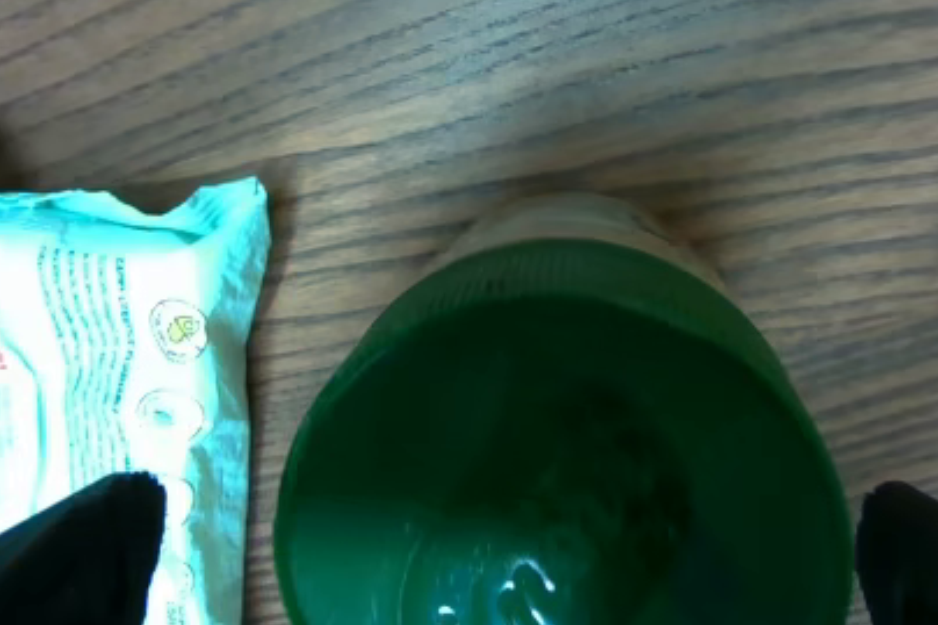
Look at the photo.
- wrist-cam end effector alignment to the green container @ (x=567, y=454): right 0.6cm; up 1.9cm
